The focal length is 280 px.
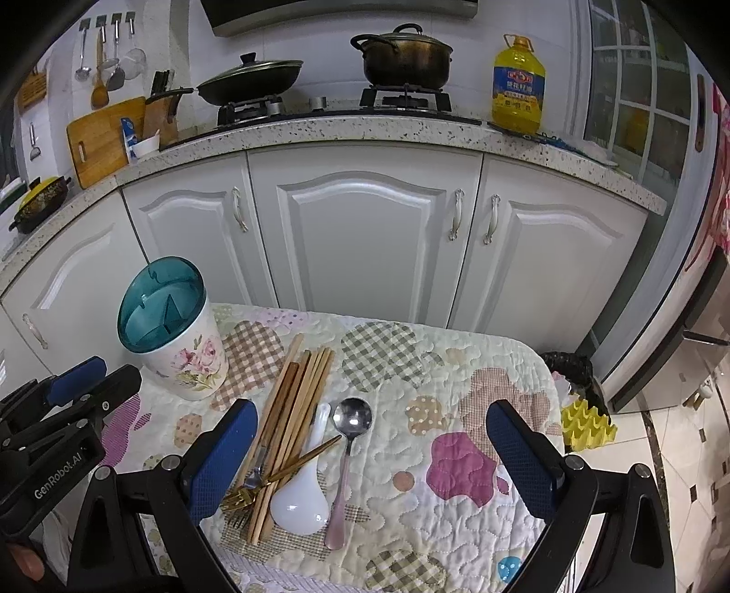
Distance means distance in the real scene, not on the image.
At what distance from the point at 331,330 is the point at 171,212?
21.74 inches

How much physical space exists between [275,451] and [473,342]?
279 millimetres

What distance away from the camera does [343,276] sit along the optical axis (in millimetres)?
629

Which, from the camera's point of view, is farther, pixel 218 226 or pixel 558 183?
pixel 218 226

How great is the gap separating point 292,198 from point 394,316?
0.370m

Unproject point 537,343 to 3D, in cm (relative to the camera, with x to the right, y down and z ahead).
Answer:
(48.4, 5.5, 69.8)

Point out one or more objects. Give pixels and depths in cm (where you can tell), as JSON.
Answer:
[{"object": "gold fork", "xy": [283, 475], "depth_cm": 23.5}, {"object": "floral utensil holder", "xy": [183, 338], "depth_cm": 23.2}, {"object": "white ceramic spoon", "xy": [301, 497], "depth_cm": 22.1}, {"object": "yellow egg tray", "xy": [586, 422], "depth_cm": 45.6}, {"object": "pink handle", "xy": [339, 511], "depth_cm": 21.8}, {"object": "oil bottle", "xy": [518, 82]}]

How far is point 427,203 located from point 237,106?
60.5 cm

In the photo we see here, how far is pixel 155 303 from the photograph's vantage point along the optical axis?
0.914ft

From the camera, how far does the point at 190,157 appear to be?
1.365 feet

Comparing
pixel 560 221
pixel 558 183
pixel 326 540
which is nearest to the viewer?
pixel 326 540

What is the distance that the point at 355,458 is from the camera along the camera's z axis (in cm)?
25.8

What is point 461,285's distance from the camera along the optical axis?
602 mm

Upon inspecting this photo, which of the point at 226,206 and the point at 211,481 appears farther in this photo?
the point at 226,206

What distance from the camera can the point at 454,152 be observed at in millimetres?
400

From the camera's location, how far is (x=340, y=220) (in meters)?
0.530

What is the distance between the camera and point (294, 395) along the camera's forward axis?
0.302 meters

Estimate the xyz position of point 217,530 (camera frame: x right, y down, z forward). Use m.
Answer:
(-0.147, 0.202, 0.190)
